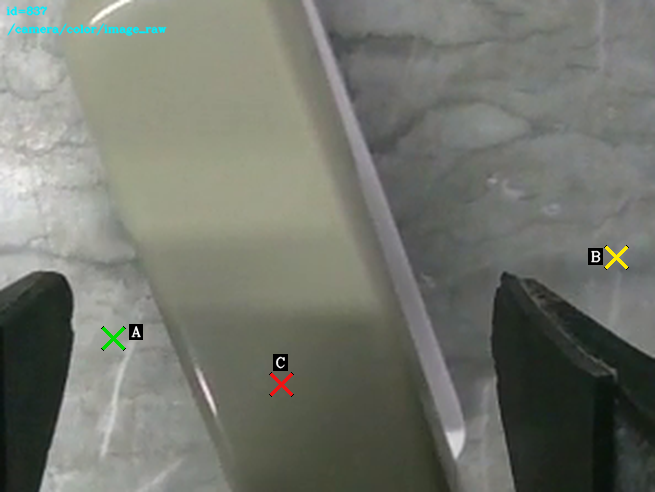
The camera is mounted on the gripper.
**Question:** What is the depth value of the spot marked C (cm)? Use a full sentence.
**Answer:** The distance between the lens and the spot marked C is 12.3 centimetres.

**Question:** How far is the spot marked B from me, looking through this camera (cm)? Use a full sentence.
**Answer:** The spot marked B appears at a camera distance of 16.7 centimetres.

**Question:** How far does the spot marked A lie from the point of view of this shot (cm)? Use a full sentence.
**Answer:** The spot marked A sits 17.5 centimetres from the camera.

